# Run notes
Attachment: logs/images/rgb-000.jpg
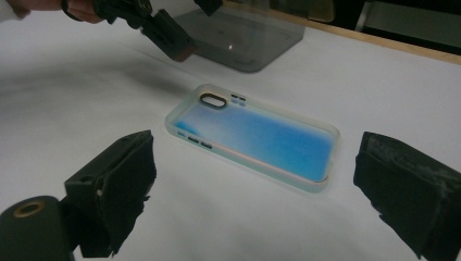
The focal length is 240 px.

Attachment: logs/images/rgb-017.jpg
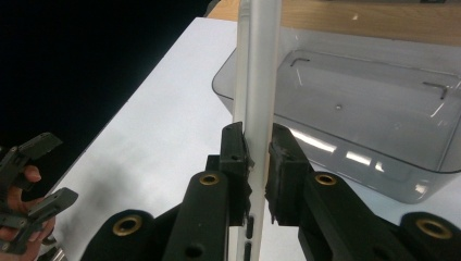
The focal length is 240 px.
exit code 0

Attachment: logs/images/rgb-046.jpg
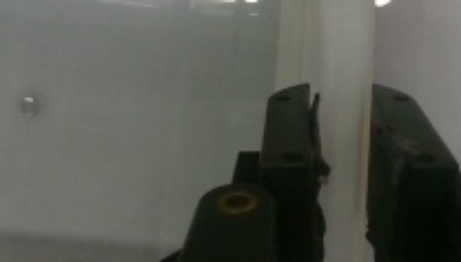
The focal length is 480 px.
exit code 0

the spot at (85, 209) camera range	17.3 cm
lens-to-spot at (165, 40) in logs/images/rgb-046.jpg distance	17.2 cm
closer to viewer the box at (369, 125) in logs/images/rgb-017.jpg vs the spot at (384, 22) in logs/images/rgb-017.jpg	The box at (369, 125) in logs/images/rgb-017.jpg
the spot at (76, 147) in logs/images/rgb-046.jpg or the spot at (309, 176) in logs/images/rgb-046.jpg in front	The spot at (309, 176) in logs/images/rgb-046.jpg
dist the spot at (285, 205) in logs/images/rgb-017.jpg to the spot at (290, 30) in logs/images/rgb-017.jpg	39.0 cm
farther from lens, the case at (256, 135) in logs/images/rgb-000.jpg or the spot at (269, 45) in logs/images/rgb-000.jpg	The spot at (269, 45) in logs/images/rgb-000.jpg
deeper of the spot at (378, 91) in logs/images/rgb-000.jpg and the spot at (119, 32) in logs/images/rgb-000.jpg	The spot at (119, 32) in logs/images/rgb-000.jpg
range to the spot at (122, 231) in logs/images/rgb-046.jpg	17.3 cm
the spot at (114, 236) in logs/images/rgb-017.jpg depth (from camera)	5.4 cm
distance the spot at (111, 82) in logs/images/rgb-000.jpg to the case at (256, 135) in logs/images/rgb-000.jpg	18.4 cm
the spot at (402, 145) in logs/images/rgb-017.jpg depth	25.4 cm
